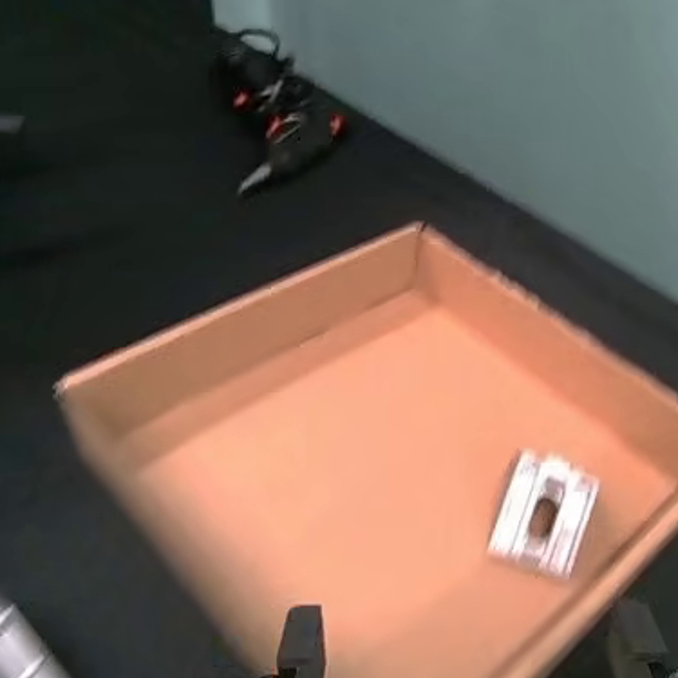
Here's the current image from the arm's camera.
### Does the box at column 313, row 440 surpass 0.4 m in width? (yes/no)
No

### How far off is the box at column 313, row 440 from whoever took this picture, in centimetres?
32.3 cm

